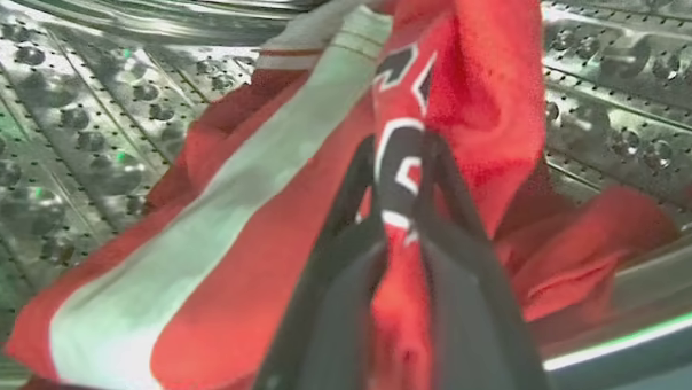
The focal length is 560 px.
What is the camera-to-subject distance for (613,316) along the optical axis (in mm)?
171

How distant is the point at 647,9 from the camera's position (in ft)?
1.00

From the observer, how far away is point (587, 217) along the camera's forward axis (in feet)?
0.66

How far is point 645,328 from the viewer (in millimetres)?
161

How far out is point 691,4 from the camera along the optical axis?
0.924 feet

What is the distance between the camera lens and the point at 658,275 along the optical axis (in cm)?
17.0

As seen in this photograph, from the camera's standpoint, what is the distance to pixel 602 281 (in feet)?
0.60

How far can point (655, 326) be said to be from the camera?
158 millimetres
